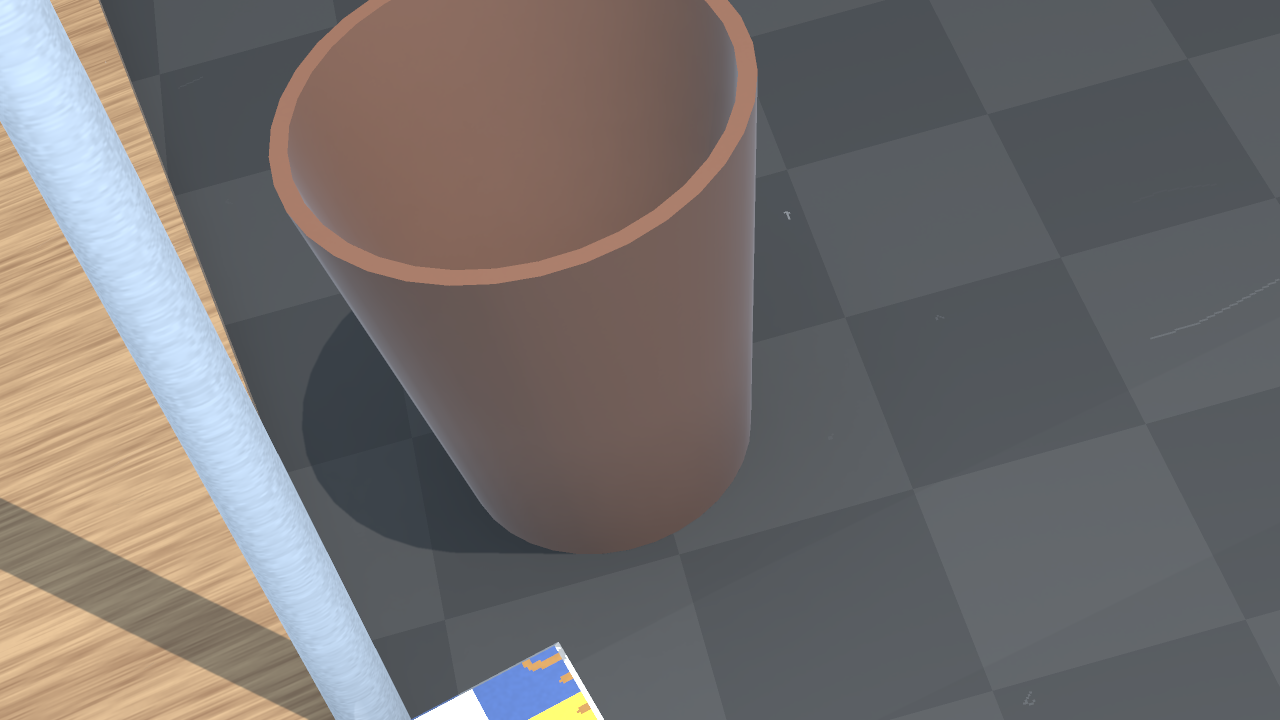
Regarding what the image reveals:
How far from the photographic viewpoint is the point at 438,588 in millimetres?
353

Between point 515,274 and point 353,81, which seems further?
point 353,81

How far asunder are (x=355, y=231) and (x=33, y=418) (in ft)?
0.323

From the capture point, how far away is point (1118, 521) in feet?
1.111

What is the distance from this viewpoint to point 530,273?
0.281 m

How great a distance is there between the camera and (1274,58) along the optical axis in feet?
1.324

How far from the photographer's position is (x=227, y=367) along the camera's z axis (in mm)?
262

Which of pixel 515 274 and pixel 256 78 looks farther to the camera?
pixel 256 78

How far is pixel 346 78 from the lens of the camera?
326 millimetres

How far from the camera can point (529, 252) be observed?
14.48 inches

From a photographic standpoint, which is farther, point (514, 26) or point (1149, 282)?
point (1149, 282)

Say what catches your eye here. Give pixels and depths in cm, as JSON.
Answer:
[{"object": "cup", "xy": [530, 168], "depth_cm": 35.7}]

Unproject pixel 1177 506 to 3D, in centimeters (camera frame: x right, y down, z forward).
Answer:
(9.2, 2.5, 33.8)

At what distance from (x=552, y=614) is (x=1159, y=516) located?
106 millimetres

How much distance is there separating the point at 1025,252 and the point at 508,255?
10.0 cm

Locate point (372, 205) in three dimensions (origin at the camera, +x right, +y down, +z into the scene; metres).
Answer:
(-0.045, -0.026, 0.336)

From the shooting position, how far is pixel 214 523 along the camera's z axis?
1.193 ft

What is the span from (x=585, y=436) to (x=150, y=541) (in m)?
0.095
